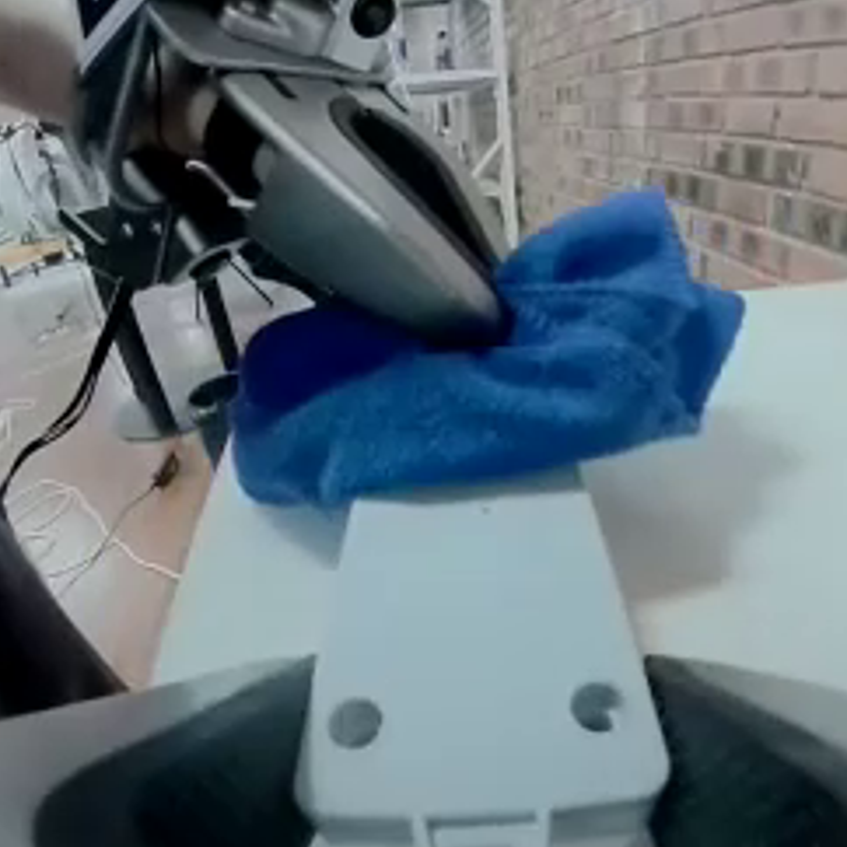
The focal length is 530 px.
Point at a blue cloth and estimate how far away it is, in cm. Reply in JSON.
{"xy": [617, 348], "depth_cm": 12.6}
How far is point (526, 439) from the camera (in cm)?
13.0
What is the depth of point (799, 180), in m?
0.591
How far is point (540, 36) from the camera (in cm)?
130.3
